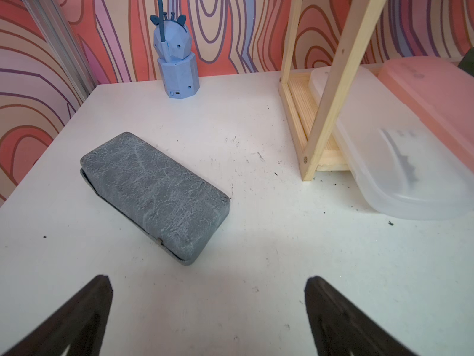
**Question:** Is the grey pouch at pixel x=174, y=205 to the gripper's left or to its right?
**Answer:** Left

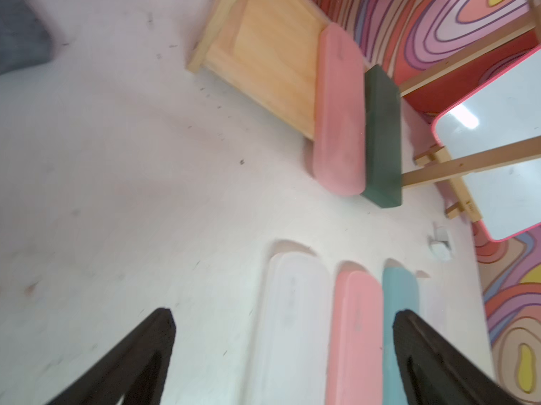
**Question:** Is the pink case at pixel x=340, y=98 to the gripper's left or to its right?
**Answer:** Right

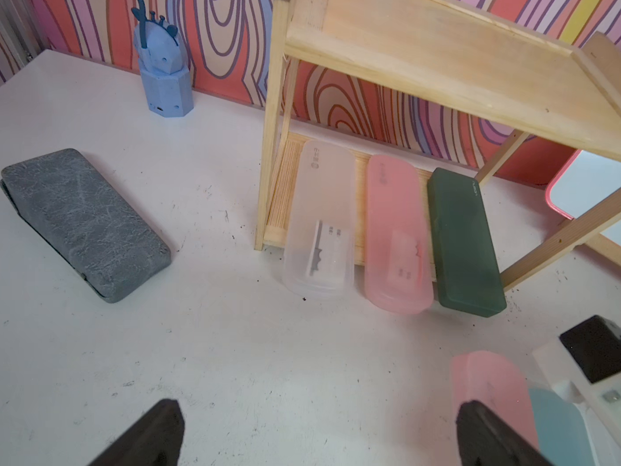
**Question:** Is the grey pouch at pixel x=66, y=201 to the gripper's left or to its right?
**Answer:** Left

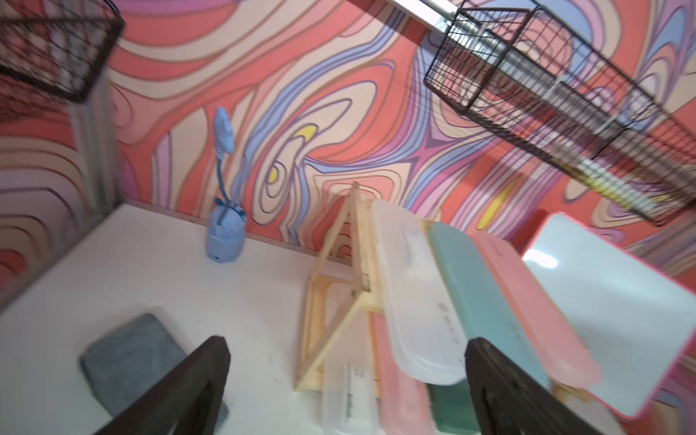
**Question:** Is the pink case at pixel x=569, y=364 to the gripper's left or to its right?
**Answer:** Right

